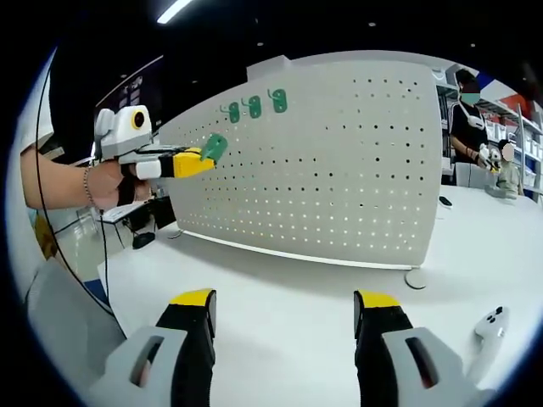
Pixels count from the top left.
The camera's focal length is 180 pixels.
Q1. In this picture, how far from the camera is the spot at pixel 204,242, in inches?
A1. About 19.0 inches

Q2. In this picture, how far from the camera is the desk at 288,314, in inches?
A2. About 9.4 inches

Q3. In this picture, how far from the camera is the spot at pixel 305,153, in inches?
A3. About 11.5 inches

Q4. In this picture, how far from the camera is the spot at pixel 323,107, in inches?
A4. About 9.8 inches

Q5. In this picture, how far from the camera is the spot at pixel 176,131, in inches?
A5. About 16.3 inches

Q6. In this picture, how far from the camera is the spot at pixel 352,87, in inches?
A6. About 8.5 inches

